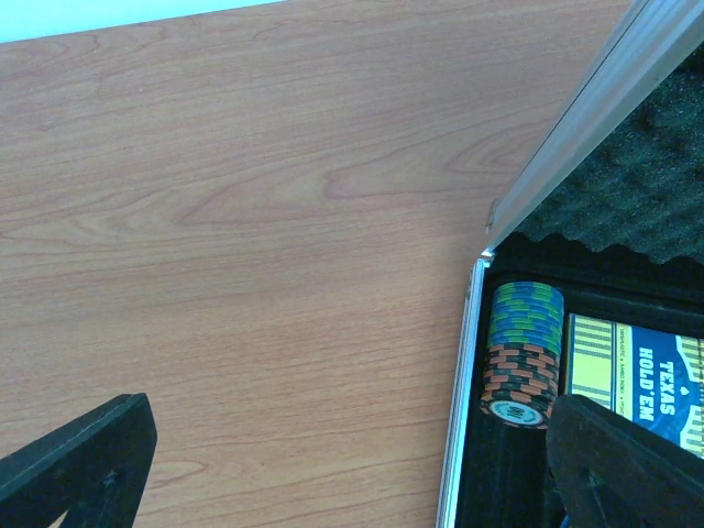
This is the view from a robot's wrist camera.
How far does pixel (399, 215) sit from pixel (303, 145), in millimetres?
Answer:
94 mm
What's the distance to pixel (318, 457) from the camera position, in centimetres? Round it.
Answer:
25 cm
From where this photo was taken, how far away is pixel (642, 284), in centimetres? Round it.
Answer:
24 cm
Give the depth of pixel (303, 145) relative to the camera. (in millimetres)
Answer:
331 mm
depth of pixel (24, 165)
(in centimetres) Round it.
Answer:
34 cm
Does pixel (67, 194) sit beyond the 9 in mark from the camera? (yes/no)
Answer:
Yes
